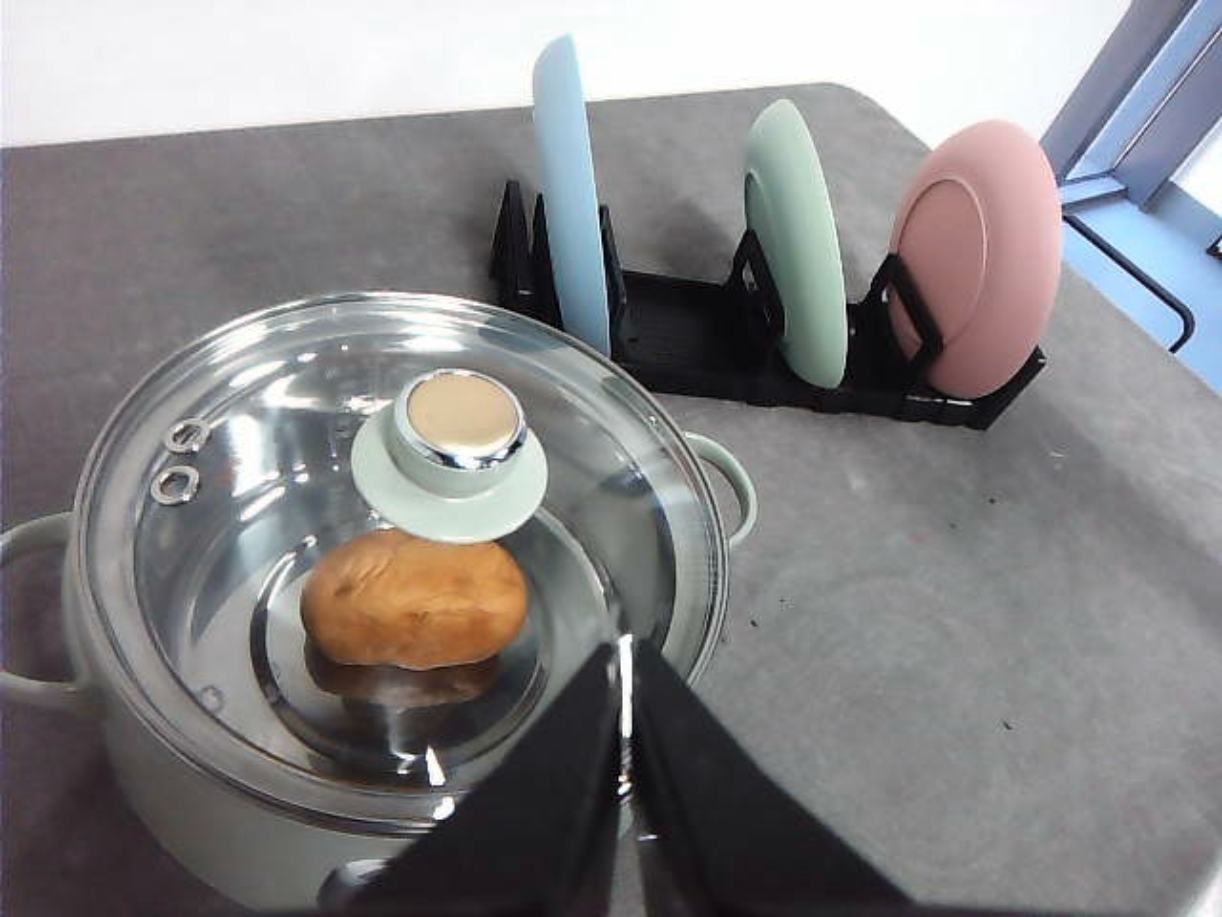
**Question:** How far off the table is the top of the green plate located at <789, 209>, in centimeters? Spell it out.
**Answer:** Nineteen centimetres.

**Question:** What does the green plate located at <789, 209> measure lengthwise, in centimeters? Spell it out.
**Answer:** Nineteen centimetres.

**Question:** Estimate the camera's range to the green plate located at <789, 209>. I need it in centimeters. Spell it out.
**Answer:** Fifty-three centimetres.

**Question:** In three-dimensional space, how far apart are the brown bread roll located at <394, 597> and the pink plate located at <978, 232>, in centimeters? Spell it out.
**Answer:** Forty-six centimetres.

